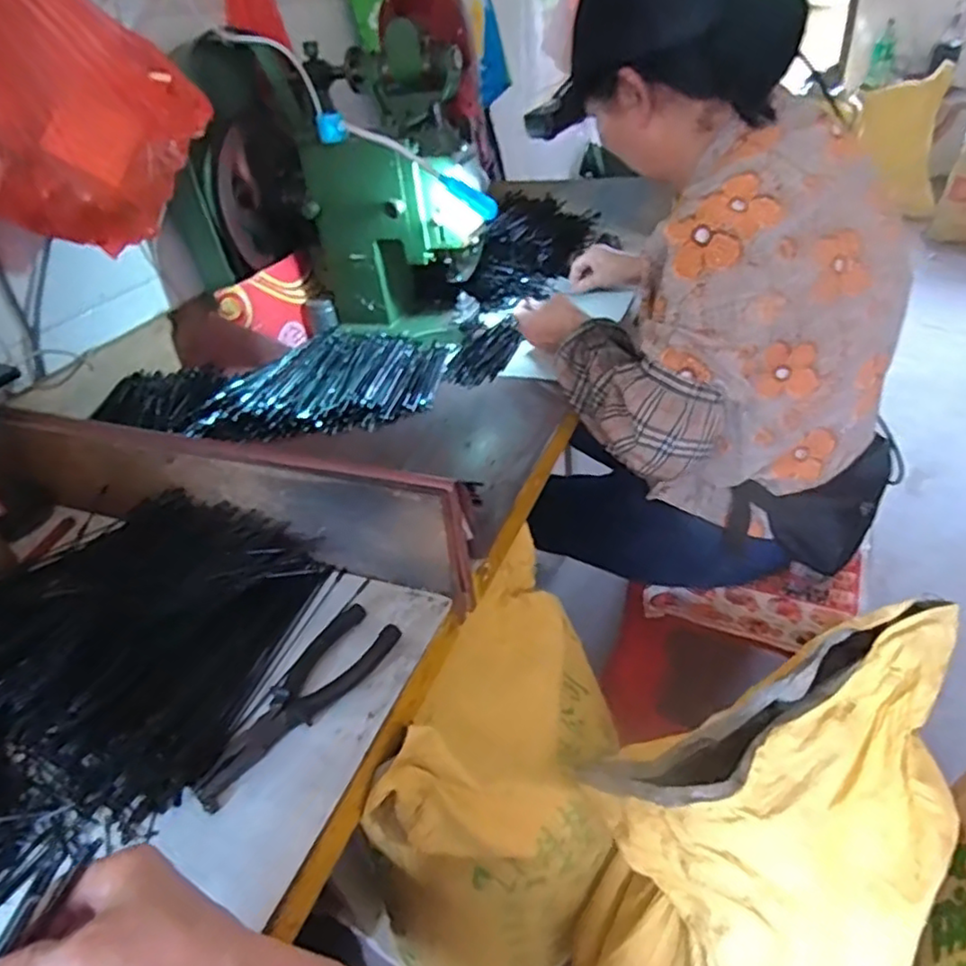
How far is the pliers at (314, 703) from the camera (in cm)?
50.7
